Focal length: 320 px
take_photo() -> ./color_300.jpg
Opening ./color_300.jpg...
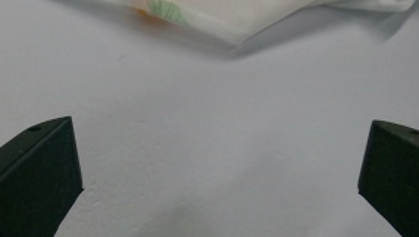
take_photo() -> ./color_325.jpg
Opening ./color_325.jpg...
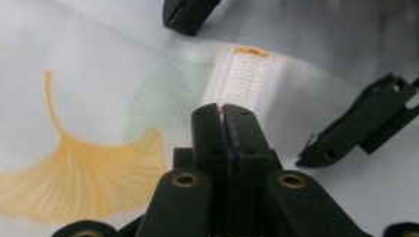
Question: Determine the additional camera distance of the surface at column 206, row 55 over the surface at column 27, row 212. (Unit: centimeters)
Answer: 4.1 centimeters

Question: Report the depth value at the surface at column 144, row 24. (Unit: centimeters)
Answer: 13.7 centimeters

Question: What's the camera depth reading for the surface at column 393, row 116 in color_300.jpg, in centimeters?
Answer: 18.6 centimeters

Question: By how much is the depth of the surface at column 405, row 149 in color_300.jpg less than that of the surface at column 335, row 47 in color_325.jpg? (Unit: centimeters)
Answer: 7.5 centimeters

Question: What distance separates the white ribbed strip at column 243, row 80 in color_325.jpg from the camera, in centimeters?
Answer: 12.6 centimeters

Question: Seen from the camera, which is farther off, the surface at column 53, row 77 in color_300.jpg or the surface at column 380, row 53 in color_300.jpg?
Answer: the surface at column 380, row 53 in color_300.jpg

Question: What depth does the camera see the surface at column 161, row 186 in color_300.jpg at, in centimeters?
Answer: 15.1 centimeters

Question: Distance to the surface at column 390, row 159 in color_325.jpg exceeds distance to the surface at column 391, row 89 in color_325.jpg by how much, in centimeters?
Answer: 3.4 centimeters

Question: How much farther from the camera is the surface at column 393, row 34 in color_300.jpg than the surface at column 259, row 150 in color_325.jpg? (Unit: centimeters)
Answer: 15.7 centimeters

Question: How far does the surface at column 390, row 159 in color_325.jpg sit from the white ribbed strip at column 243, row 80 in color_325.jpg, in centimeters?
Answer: 6.6 centimeters

